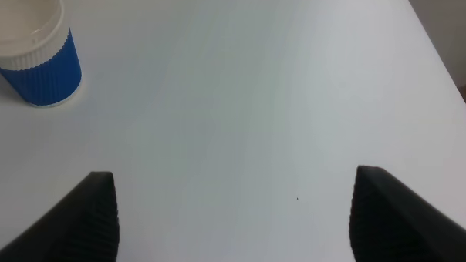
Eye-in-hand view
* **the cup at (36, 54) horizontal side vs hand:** Left.
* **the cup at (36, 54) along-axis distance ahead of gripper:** 27.4 centimeters.
